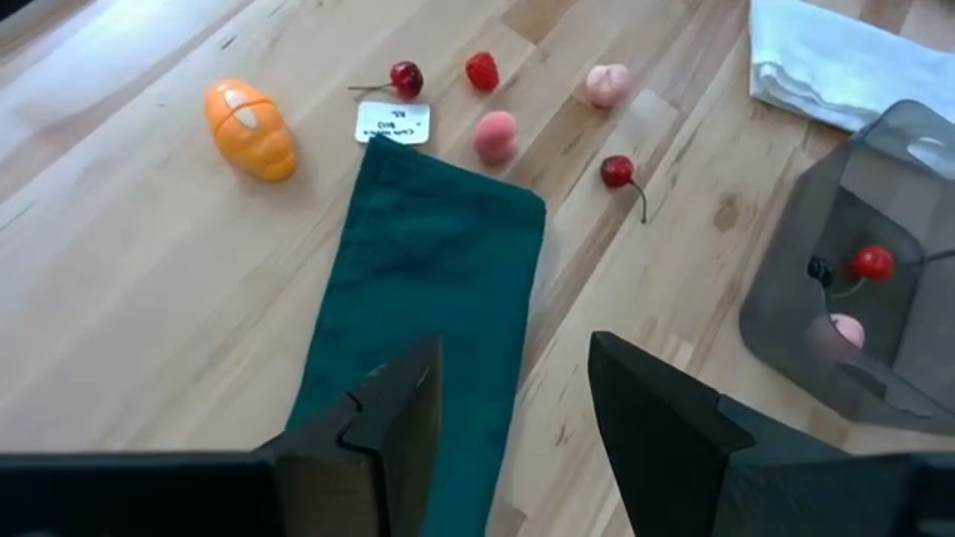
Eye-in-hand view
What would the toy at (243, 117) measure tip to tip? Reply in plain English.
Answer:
It comes to about 6.6 centimeters.
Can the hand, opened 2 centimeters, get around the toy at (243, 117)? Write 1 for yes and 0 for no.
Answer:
0
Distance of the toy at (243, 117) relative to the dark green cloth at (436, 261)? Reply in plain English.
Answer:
~14.3 centimeters
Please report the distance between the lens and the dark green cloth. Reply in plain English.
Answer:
Maybe 30.5 centimeters.
